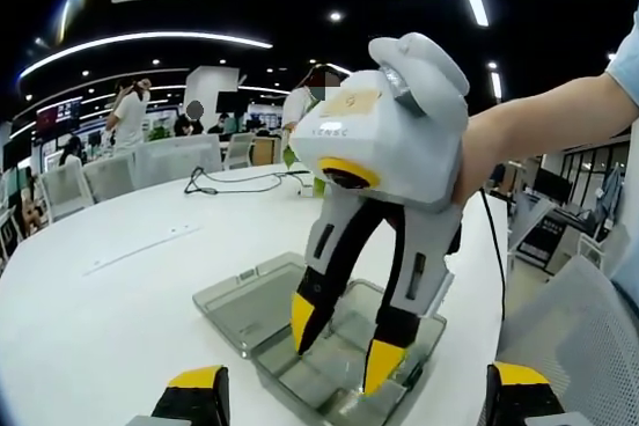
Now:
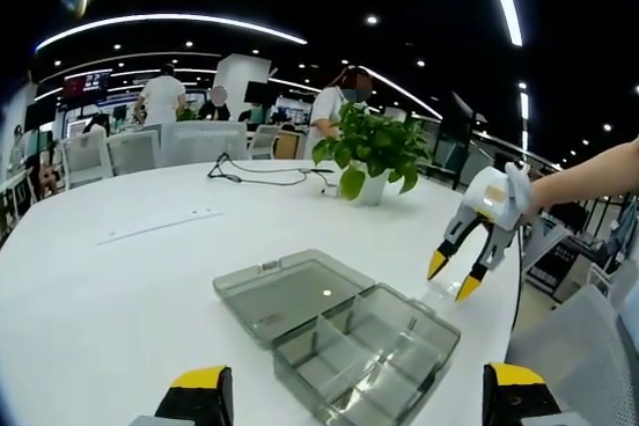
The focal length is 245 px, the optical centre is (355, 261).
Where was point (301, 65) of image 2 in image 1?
[269, 69]
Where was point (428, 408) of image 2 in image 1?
[420, 402]
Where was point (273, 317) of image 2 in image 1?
[253, 326]
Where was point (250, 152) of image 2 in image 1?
[227, 162]
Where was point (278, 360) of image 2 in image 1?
[260, 369]
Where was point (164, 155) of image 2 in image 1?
[141, 177]
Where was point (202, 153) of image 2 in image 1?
[178, 169]
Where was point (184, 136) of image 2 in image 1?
[159, 154]
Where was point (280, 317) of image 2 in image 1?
[259, 325]
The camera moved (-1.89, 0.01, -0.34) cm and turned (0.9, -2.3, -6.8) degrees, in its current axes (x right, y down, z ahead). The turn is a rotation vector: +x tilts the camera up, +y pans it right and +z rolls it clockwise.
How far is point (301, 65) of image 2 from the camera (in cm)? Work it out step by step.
Same point in image 1: (269, 69)
Lens distortion: too large to triangulate
Depth ≈ 408.8 cm
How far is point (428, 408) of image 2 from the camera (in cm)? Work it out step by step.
Same point in image 1: (420, 402)
Lens distortion: too large to triangulate
Depth ≈ 20.1 cm
